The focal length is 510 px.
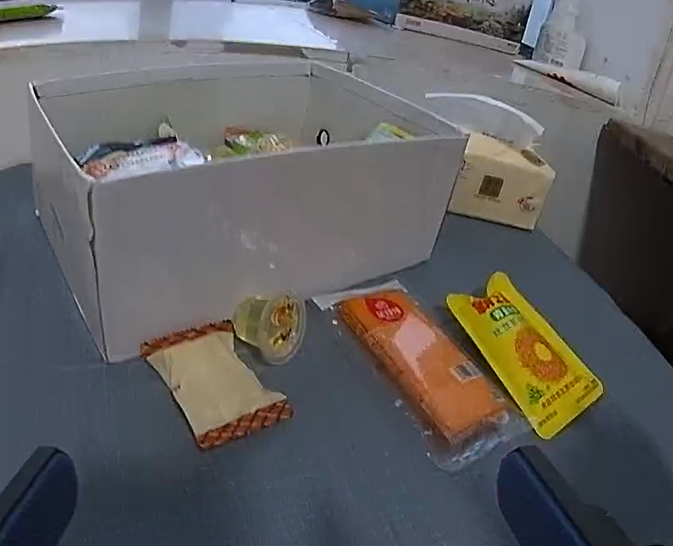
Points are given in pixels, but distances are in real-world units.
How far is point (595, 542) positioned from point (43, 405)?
26.8 centimetres

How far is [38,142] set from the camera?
12.33 inches

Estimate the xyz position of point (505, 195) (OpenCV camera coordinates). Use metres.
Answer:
(0.180, -0.083, 0.521)

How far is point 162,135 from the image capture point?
1.355 ft

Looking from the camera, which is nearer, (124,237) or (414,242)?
(124,237)

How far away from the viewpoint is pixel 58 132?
365 mm

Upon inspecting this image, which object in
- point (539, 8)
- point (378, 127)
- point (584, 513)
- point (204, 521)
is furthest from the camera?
point (539, 8)

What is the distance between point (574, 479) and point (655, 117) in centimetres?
76.3

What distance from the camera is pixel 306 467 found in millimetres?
254

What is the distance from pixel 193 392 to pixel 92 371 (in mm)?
68

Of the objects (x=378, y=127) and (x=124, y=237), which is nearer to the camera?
(x=124, y=237)

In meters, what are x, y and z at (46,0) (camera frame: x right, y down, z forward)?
(-0.509, -0.506, 0.724)

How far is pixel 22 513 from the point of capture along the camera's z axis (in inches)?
2.92

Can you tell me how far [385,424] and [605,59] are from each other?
83.8 centimetres

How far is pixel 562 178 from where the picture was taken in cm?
77.7

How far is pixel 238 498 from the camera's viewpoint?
229 millimetres

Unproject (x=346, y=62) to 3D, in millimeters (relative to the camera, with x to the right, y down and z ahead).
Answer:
(15, -239, 548)

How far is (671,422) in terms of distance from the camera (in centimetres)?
34.0

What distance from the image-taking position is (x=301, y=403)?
0.950ft

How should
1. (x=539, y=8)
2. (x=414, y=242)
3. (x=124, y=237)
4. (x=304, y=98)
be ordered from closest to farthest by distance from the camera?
(x=124, y=237), (x=414, y=242), (x=304, y=98), (x=539, y=8)

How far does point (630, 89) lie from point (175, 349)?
85.8 centimetres

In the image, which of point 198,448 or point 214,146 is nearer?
point 198,448

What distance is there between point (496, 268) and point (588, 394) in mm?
164
